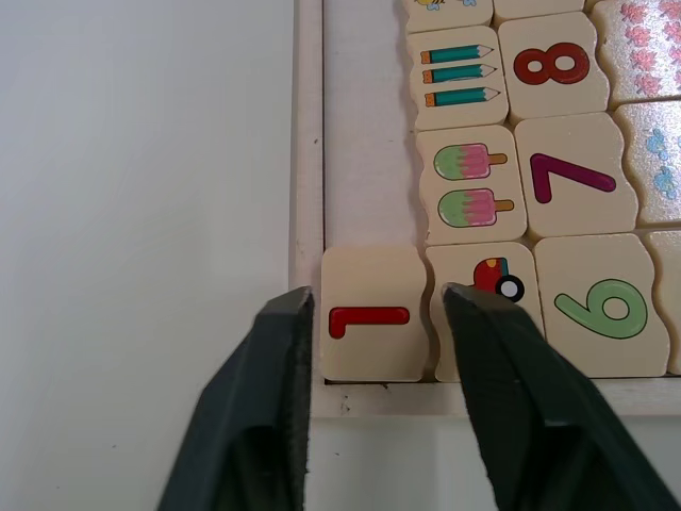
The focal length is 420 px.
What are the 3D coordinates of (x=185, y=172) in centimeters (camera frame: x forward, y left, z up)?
(13.6, 5.1, 2.7)

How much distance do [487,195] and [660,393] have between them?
0.062 m

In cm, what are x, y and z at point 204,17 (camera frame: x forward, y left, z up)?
(15.4, 5.0, 8.8)

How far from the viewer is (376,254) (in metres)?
0.116

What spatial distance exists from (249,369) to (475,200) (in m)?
0.078

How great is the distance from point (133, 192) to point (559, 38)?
0.141m

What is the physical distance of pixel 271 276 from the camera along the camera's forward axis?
12.1 centimetres

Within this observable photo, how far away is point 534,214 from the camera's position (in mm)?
111

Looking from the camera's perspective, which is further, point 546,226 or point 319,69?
point 319,69

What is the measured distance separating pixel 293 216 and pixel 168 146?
52 mm

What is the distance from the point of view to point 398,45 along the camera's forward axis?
0.135 m

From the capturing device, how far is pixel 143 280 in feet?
0.418

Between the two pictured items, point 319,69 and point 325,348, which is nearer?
point 325,348

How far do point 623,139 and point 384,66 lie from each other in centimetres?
7.2

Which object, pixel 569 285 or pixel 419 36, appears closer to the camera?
pixel 569 285

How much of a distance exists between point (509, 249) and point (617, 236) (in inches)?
1.08

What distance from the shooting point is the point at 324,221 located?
12.3 centimetres

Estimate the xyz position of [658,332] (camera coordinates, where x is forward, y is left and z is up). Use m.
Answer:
(0.099, -0.076, -0.019)

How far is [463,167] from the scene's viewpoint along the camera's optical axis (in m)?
0.118

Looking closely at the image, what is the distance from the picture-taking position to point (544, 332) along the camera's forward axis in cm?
10.3

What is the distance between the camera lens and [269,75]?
14.2 cm
